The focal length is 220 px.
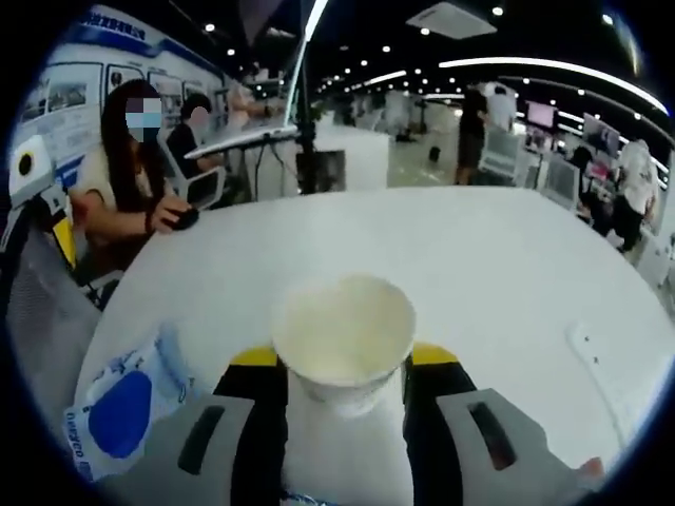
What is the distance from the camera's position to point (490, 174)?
2095 millimetres

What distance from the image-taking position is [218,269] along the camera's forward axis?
25.5 centimetres

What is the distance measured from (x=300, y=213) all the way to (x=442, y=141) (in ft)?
13.880

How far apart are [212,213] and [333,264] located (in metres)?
0.308

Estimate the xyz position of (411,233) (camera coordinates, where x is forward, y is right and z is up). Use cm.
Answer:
(32.4, 10.5, 2.3)

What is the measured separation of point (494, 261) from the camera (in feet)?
0.858

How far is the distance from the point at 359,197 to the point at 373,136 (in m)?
1.475

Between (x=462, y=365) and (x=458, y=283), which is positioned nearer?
(x=462, y=365)

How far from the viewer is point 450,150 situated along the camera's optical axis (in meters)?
3.516

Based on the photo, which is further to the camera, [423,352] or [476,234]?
[476,234]

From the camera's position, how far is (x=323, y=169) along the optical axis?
187.7 centimetres

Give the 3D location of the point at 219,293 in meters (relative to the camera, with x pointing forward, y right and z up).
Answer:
(0.219, -0.136, -0.050)

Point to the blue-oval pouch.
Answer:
(121, 405)

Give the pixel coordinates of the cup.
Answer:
(343, 337)

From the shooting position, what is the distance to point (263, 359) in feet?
0.277

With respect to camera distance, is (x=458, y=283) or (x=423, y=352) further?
(x=458, y=283)

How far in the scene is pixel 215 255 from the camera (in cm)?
27.9

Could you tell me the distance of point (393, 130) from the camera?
168.21 inches

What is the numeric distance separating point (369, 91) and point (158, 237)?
195.11 inches

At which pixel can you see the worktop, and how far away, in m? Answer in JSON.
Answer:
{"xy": [476, 253], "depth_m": 0.279}
